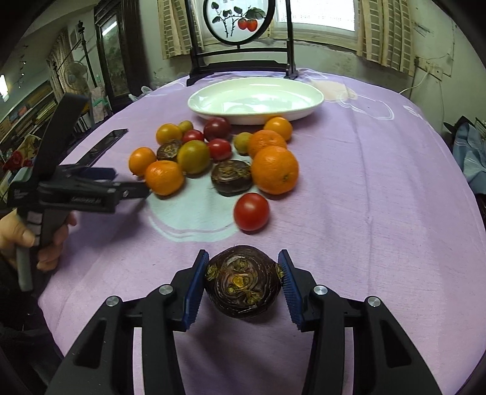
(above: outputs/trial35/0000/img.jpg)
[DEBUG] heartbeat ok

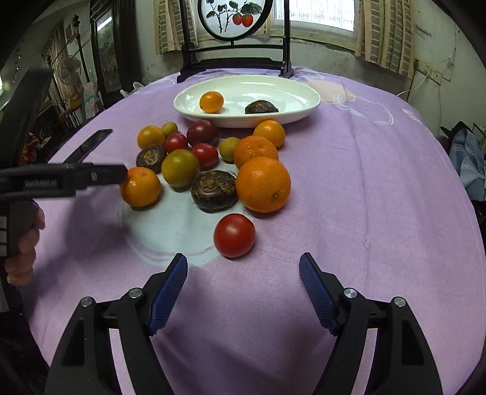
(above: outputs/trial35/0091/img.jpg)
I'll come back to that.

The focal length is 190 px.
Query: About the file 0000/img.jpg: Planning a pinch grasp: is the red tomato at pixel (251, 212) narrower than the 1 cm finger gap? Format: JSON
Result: {"value": false}
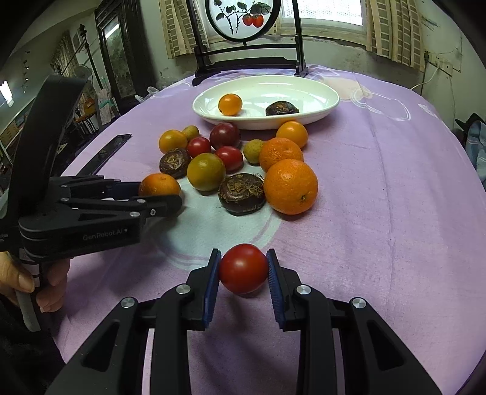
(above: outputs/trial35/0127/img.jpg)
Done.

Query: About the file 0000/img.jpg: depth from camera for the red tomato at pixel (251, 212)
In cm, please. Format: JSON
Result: {"value_cm": 14.4}
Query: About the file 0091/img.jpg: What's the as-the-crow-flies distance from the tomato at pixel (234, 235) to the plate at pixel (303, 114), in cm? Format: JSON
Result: {"value_cm": 19.7}
